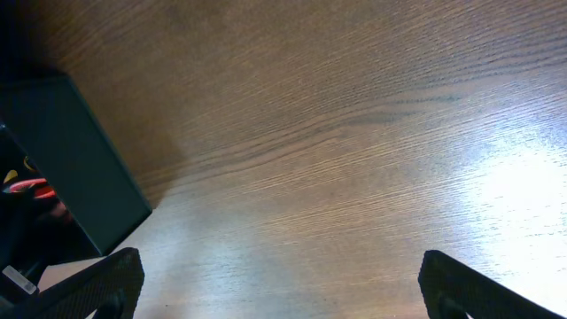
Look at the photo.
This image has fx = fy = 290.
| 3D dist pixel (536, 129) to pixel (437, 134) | 7 cm |
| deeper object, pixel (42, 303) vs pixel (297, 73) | pixel (297, 73) |
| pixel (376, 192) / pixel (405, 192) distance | 3 cm |
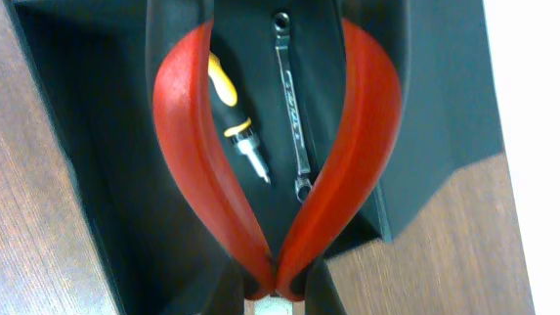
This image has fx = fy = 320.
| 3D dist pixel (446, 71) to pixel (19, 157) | 41 cm |
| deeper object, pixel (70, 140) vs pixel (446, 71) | pixel (446, 71) |
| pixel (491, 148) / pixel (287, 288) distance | 40 cm |
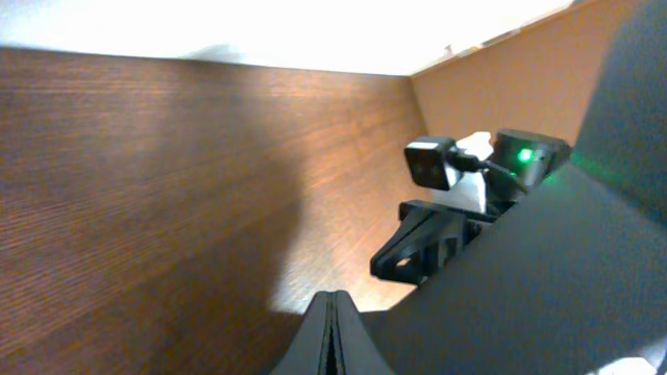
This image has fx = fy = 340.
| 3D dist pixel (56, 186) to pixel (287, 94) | 26 cm |
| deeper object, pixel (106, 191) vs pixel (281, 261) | pixel (281, 261) |
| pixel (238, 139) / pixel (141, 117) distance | 9 cm |
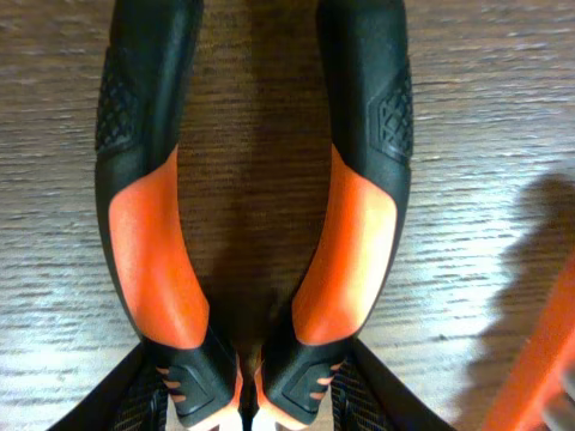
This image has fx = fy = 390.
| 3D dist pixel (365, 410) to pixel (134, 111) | 6 cm |
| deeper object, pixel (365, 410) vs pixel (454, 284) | pixel (454, 284) |
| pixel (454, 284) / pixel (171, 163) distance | 8 cm |
